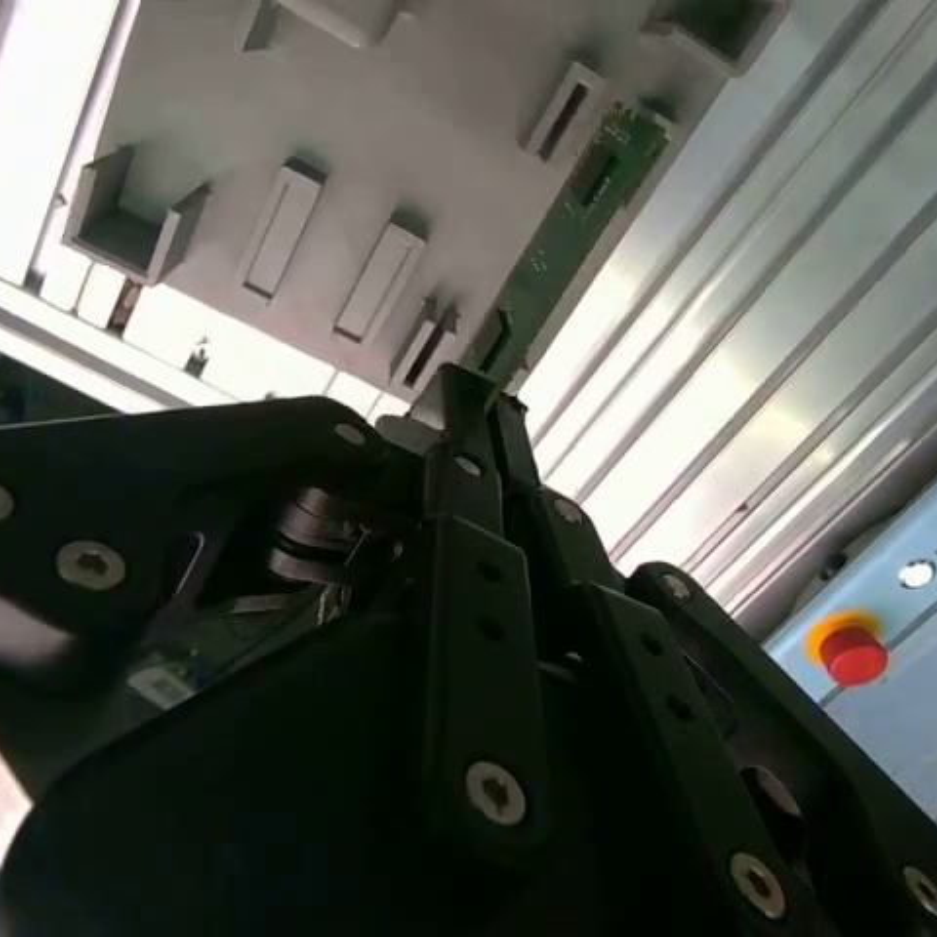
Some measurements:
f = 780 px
the red button at [854, 654] breadth: 2.7 cm
the red button at [854, 654] distance to camera: 37.6 cm
